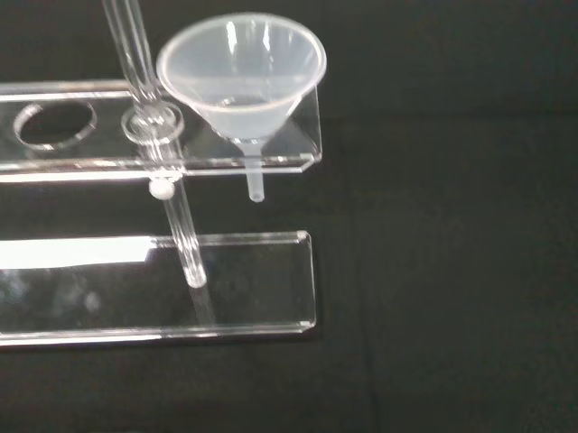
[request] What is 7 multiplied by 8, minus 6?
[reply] 50
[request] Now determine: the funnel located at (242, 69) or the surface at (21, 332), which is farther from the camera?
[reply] the surface at (21, 332)
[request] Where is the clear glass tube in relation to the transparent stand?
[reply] The glass tube passes down through the upper shelf of the stand.
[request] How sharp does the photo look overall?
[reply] Slightly blurry and soft
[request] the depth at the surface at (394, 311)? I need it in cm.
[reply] 45.3 cm
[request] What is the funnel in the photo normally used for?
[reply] It is used to guide liquid or powder into a narrow opening.
